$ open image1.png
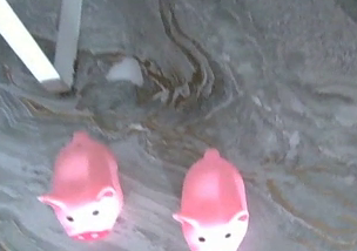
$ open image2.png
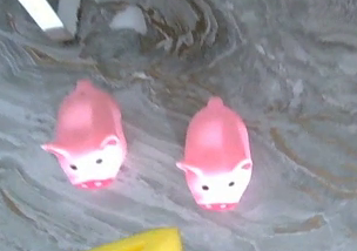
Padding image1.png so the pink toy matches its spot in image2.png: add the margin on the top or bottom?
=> Bottom.
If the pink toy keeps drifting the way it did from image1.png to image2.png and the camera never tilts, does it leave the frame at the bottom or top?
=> Top.
